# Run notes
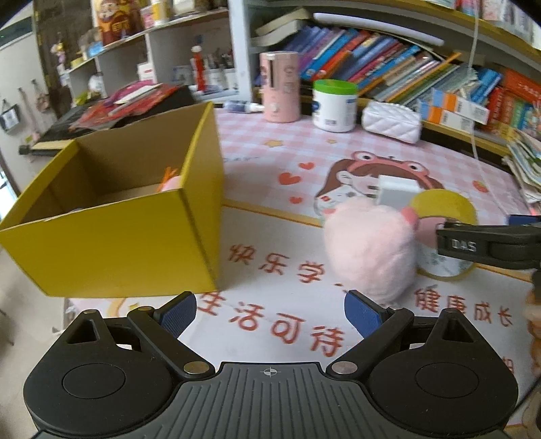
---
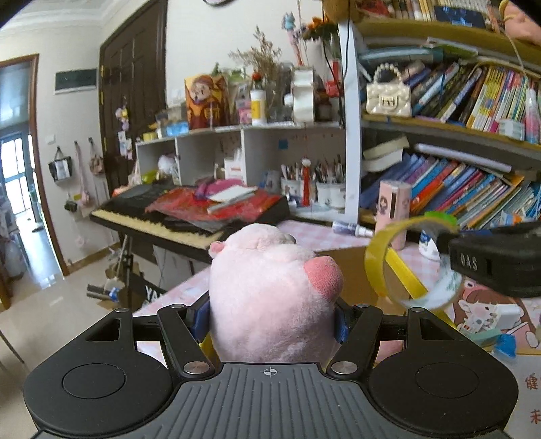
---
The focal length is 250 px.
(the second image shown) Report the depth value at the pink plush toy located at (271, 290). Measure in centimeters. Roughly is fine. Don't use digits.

ten centimetres

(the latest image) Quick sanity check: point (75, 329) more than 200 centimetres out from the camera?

no

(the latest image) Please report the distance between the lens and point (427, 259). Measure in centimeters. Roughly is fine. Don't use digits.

fifty-two centimetres

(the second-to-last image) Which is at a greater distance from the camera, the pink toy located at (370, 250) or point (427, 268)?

point (427, 268)

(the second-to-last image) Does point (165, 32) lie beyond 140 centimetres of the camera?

no

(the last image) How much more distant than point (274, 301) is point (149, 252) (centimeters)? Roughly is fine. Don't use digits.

one hundred seventy-six centimetres

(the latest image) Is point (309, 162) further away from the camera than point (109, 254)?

no

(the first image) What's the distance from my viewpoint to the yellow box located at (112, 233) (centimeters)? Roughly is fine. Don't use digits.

sixteen centimetres

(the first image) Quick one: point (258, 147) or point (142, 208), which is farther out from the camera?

point (258, 147)

